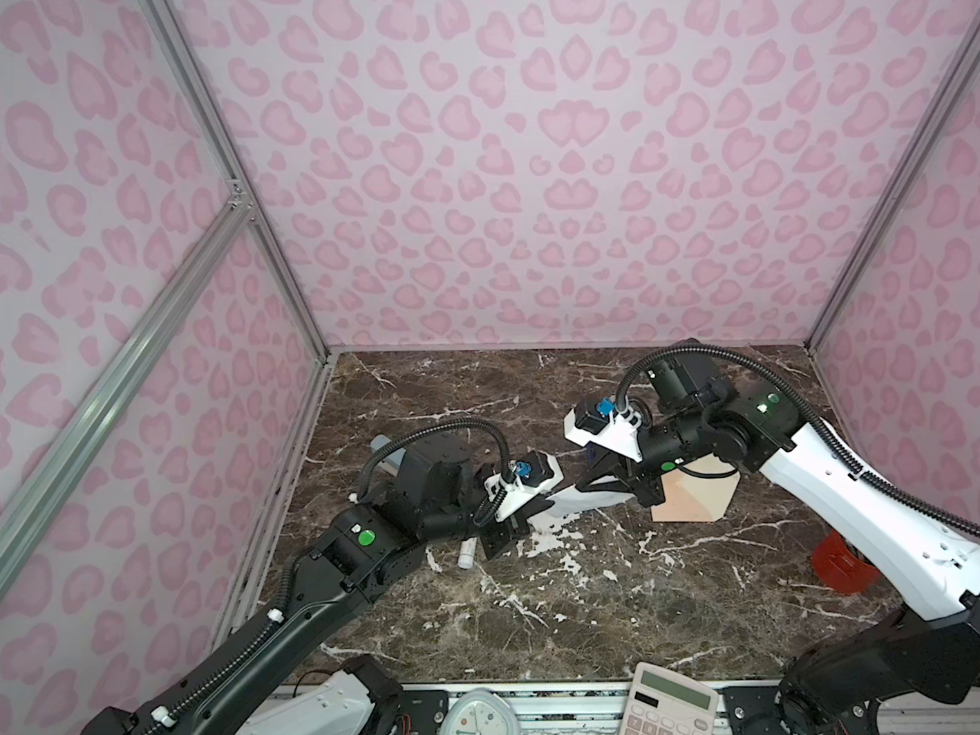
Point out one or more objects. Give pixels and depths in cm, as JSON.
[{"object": "white calculator", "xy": [664, 711], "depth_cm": 73.2}, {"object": "white round clock", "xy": [479, 733], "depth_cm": 70.9}]
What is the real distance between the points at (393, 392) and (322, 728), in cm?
69.7
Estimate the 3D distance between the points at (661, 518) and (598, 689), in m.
0.306
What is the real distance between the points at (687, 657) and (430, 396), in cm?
70.7
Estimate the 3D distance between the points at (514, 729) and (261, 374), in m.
0.795
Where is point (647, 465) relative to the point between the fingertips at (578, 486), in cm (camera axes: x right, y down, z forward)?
7.3, -3.7, -7.2
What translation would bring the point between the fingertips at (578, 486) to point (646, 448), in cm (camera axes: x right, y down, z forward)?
7.2, -5.7, -7.3
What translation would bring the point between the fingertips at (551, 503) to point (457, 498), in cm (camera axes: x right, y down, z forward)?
-10.7, -2.7, -10.3
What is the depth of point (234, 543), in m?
0.964
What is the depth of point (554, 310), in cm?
119.1
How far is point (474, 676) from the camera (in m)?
0.791
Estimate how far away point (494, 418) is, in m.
1.096
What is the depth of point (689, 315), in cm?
121.3
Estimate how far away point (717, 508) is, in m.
0.954
